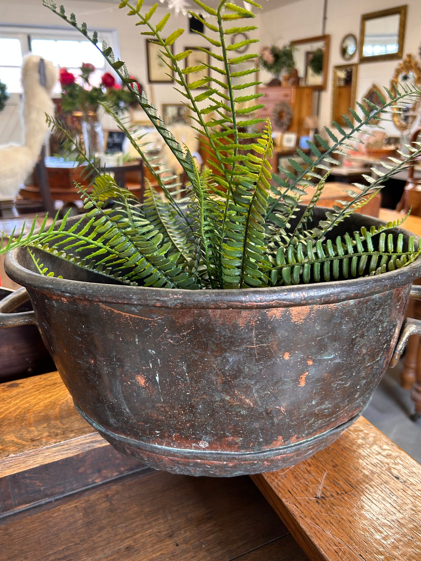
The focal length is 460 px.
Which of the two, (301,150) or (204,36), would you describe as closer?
(204,36)

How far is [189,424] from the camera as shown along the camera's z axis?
40 centimetres

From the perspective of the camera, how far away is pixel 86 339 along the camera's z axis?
1.27 feet

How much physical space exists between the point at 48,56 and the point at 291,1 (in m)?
3.27

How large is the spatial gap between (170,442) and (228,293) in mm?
175

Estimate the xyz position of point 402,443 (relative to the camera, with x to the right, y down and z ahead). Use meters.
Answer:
(0.59, 0.50, 1.41)

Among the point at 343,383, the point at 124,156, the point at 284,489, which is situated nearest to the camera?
the point at 343,383

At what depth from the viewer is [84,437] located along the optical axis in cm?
64

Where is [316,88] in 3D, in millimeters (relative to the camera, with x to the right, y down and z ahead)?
(1330, -2410, 5708)

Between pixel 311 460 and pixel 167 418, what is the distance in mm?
315

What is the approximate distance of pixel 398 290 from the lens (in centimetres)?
39

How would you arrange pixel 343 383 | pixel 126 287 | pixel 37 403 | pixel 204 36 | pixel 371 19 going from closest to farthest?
pixel 204 36
pixel 126 287
pixel 343 383
pixel 37 403
pixel 371 19

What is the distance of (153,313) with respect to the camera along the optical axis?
0.35 m

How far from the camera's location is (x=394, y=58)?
15.1 ft

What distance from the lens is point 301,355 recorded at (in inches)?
14.3

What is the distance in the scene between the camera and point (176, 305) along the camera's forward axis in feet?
1.07

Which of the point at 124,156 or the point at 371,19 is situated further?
the point at 371,19

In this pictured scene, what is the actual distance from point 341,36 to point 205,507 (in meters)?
5.80

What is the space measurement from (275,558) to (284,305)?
0.45 meters

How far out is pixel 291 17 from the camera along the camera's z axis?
6012 millimetres

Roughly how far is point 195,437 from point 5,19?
6730 millimetres

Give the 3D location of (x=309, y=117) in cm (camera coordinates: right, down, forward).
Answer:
(124, -202, 565)

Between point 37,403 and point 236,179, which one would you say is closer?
point 236,179
